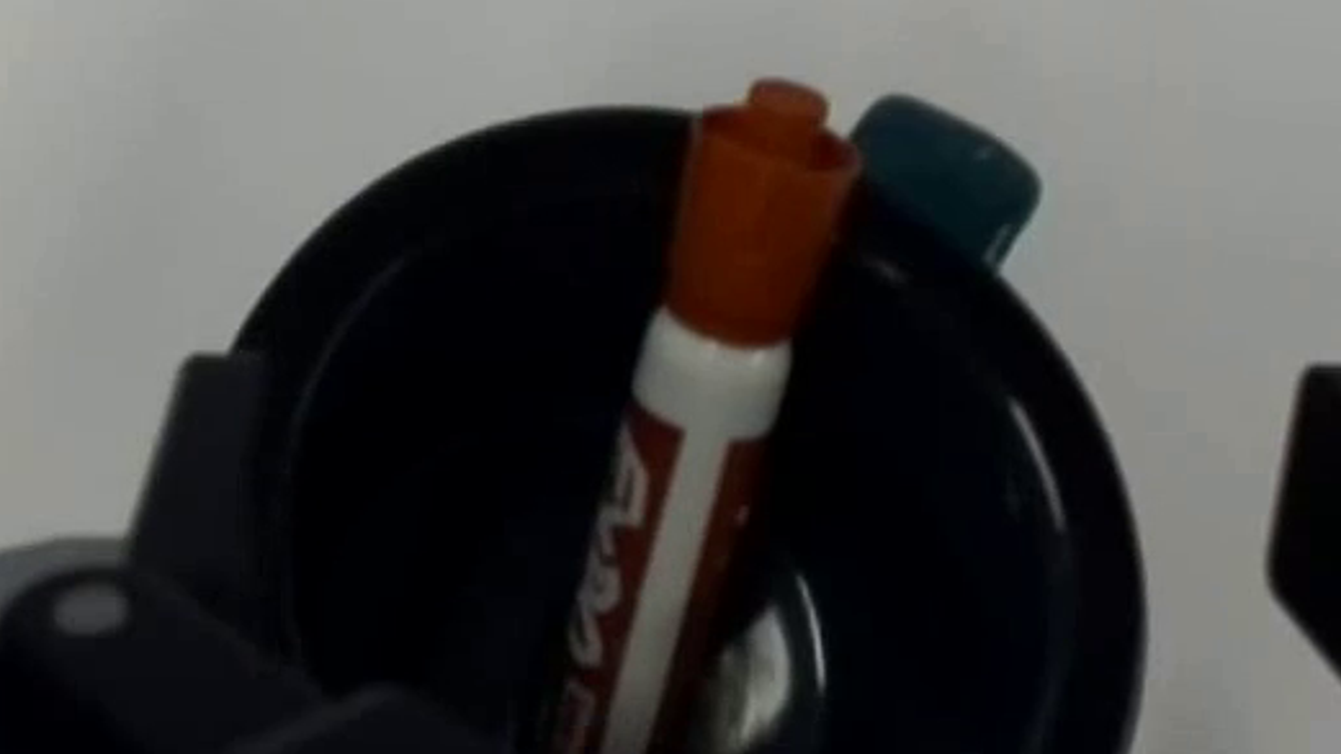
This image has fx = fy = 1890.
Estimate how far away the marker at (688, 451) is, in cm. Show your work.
Actual span ≈ 1.5 cm
Edge pixels: (619, 430), (755, 471)
Span in pixels = sqrt((755 - 619)^2 + (471 - 430)^2) = 142 px
Distance from the camera = focal length * actual span / span in pixels = 1890 * 1.5 / 142 = 20.0 cm
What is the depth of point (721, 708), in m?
0.246
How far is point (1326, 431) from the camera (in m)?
0.152
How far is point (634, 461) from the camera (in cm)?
21.0
